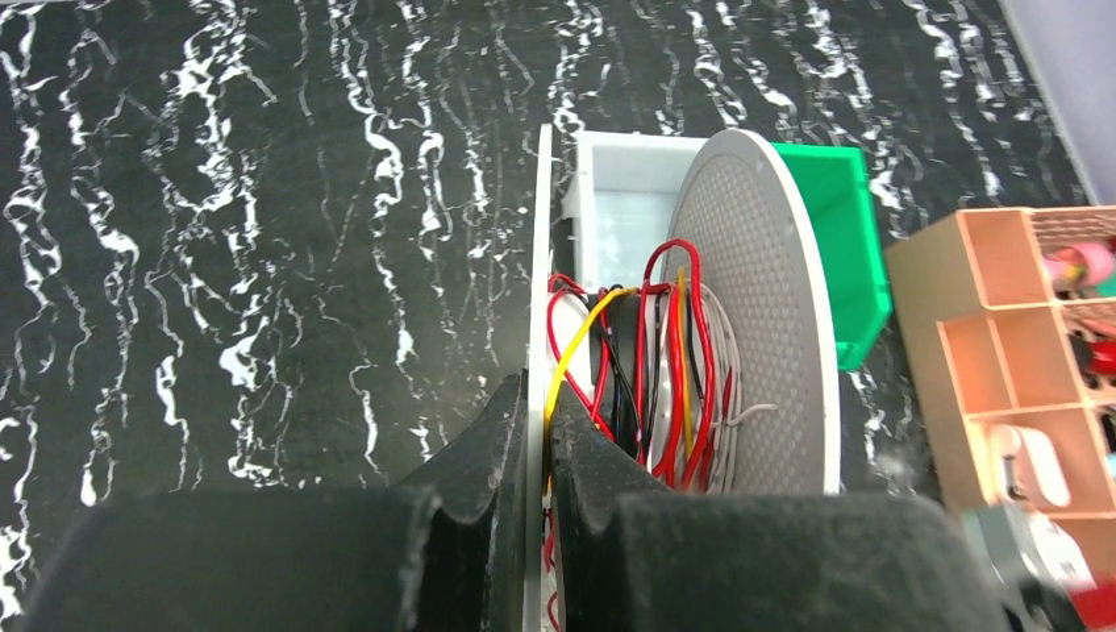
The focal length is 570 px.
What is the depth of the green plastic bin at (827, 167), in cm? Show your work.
Actual size ~ 16.5 cm
Edge pixels: (816, 146), (875, 341)
Apparent size = sqrt((875 - 816)**2 + (341 - 146)**2) = 204 px
Depth = focal length * actual size / apparent size = 570 * 16.5 / 204 = 46.1 cm
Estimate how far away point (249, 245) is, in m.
0.459
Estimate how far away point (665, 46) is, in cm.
56.5
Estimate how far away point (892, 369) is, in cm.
51.3
